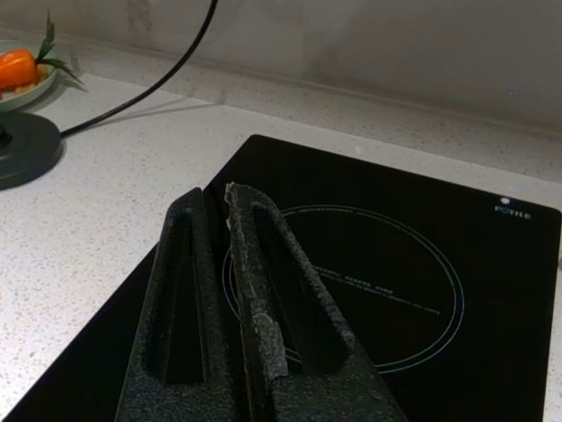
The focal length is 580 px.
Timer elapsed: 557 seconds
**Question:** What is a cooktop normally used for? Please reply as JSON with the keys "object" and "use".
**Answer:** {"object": "cooktop", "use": "heating pots and pans to cook food"}

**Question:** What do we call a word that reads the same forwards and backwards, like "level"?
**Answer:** A word like that is called a palindrome.

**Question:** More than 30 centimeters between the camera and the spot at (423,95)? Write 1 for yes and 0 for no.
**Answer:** 1

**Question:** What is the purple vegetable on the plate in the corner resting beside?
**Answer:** It's orange, not purple, with green leaves beside it.

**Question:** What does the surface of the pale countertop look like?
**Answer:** It is off-white with small speckles scattered across it.

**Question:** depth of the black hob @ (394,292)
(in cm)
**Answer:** 48.5 centimeters

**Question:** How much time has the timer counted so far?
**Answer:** The timer has counted 557 seconds.

